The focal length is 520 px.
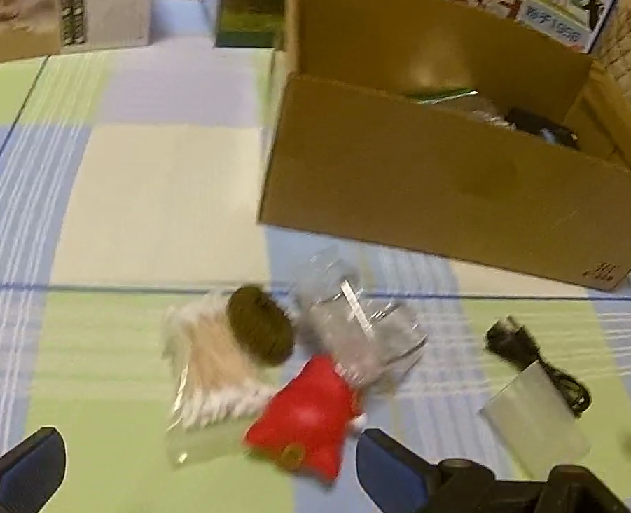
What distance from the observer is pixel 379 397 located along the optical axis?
12.26 inches

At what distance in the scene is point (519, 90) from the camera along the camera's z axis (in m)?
0.51

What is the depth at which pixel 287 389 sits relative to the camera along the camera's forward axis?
263mm

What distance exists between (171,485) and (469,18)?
1.521 feet

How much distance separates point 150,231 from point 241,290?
3.62 inches

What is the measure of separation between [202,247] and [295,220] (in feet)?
0.23

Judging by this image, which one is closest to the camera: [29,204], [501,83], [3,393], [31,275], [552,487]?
[552,487]

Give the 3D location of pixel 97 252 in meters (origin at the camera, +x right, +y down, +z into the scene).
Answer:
(-0.143, -0.004, 0.325)

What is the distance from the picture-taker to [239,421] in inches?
10.92

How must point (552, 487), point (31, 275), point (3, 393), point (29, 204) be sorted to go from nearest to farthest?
point (552, 487)
point (3, 393)
point (31, 275)
point (29, 204)

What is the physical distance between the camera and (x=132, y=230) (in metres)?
0.34

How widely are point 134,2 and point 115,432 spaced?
1.341 ft

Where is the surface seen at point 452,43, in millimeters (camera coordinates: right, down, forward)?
(141, -208, 474)

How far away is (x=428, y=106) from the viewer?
293 mm

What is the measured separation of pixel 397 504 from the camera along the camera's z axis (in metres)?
0.11

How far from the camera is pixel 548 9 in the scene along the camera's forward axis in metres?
0.56

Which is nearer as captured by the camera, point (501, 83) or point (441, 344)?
point (441, 344)

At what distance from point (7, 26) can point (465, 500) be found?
53.1 centimetres

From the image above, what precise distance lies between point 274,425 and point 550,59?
1.496 ft

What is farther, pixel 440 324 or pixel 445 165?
pixel 440 324

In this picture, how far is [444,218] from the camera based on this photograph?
36.5 centimetres

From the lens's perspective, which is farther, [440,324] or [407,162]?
[440,324]

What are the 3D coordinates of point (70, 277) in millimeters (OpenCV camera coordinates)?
(-156, 12, 308)
